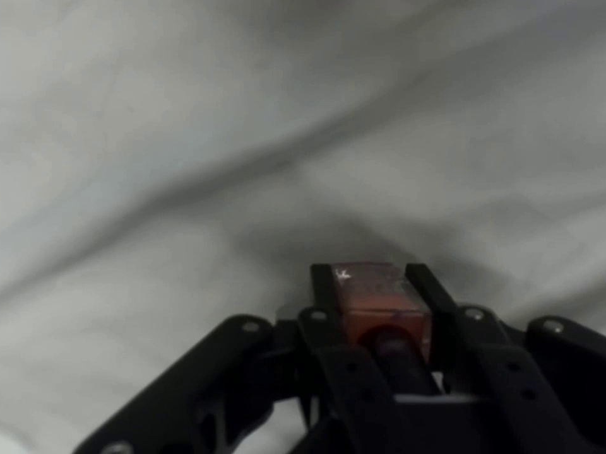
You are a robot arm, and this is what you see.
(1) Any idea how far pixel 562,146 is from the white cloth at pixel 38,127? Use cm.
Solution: About 18.1 cm, straight-line.
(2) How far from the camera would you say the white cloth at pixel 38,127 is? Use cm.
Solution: Around 15.8 cm.
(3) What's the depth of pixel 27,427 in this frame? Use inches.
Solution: Depth: 7.5 in.
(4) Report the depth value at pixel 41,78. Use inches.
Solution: Roughly 6.1 in.
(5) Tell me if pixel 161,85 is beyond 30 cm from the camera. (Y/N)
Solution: N
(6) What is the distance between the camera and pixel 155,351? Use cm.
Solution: Around 18.1 cm.
